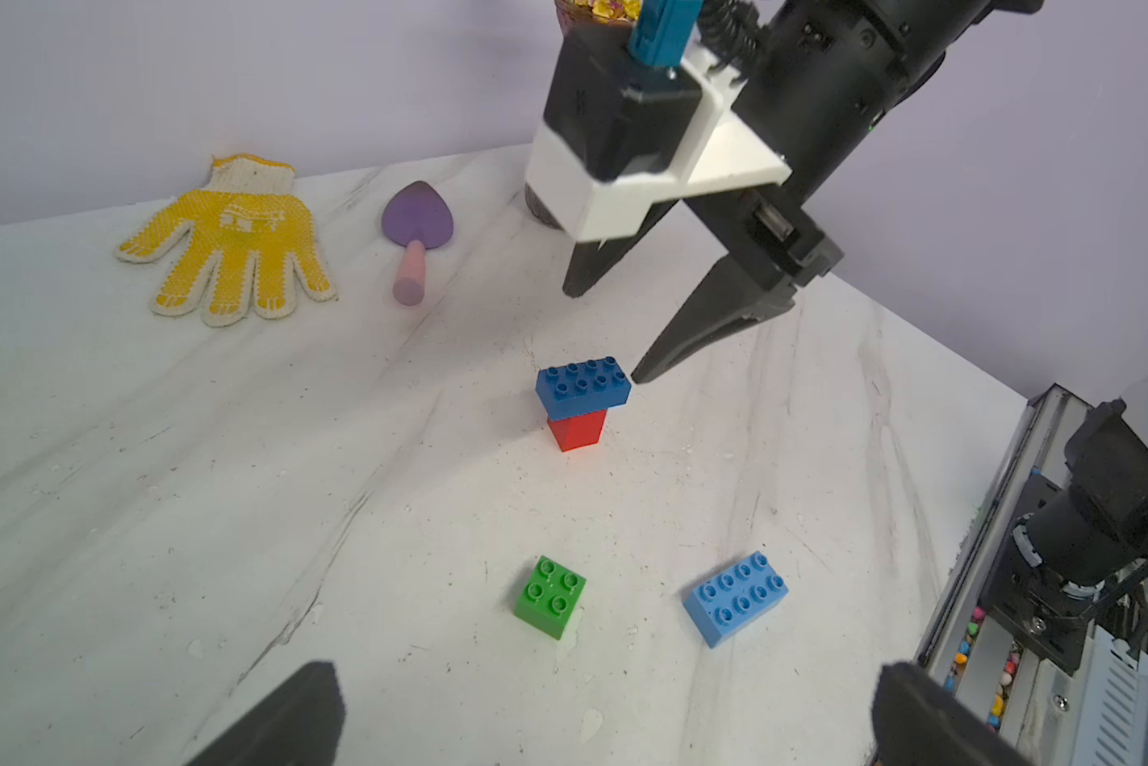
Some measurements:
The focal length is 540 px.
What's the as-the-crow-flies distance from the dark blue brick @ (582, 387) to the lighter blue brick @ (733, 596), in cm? That's roughly 16.7 cm.
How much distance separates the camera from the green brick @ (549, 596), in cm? The camera is 32.5 cm from the green brick @ (549, 596).
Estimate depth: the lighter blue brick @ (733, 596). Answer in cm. 35.4 cm, roughly.
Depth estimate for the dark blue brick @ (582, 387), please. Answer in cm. Somewhere near 39.2 cm.
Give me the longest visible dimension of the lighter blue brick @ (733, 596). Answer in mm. Looks like 66 mm.
